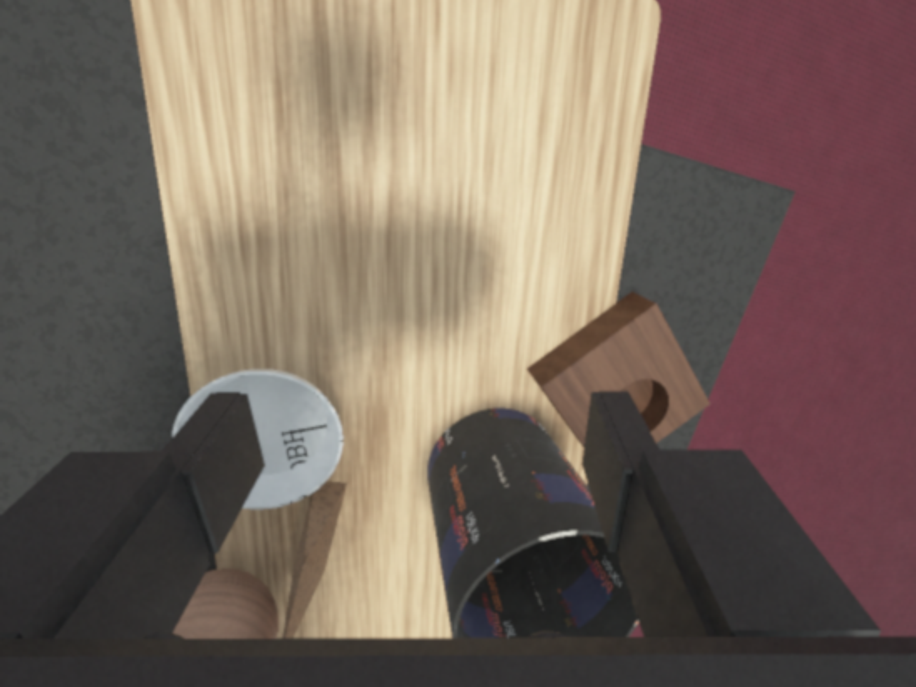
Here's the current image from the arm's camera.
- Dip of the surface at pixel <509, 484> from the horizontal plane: 88 deg
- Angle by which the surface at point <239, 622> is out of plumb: 25 deg
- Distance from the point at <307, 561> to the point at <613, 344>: 6.5 inches
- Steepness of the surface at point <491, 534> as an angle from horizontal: 89 deg
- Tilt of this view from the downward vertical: 25 deg
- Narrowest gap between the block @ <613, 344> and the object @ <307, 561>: 4.3 inches
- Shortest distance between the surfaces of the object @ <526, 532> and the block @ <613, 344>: 0.4 inches
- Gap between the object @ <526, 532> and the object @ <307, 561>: 1.6 inches
